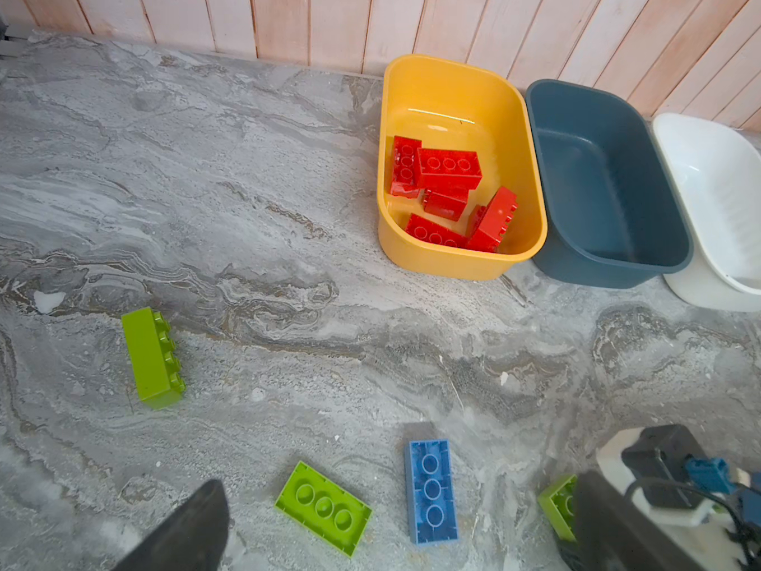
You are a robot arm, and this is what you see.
If this photo were printed on thin paper and held up to a light, would the red lego at (488,222) look to the left or right of the lime green lego at (156,365) when seen from the front?
Options: left | right
right
If the image were flipped horizontally, which would be further left, the lime green lego at (156,365) or the blue lego at (432,510)?
Options: the blue lego | the lime green lego
the blue lego
